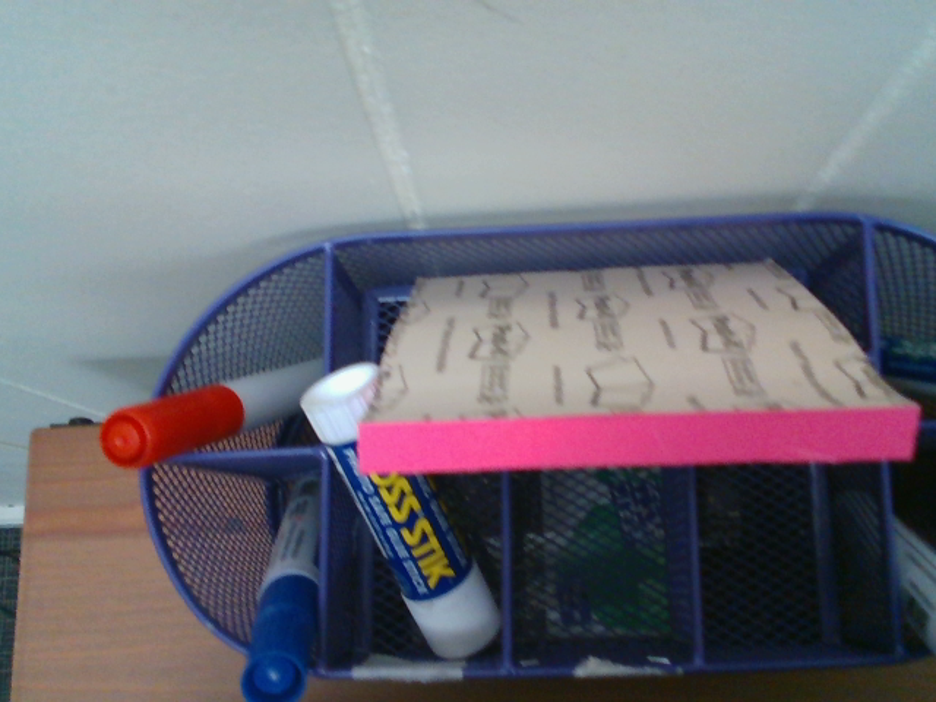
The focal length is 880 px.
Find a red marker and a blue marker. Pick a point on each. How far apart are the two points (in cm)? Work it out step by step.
Red marker: pixel (173, 426), depth ≈ 20.1 cm
Blue marker: pixel (285, 644), depth ≈ 18.8 cm
Offset in the image plane ≈ 5.3 cm
Depth offset = 20.1 - 18.8 = 1.3 cm
Total distance = √(offset in the image plane² + depth offset²) = √(5.3² + 1.3²) = 5.5 cm
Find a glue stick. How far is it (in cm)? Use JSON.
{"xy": [407, 528], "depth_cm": 21.0}
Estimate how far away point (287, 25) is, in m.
0.143
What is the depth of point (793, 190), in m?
0.213
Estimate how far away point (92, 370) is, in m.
0.373
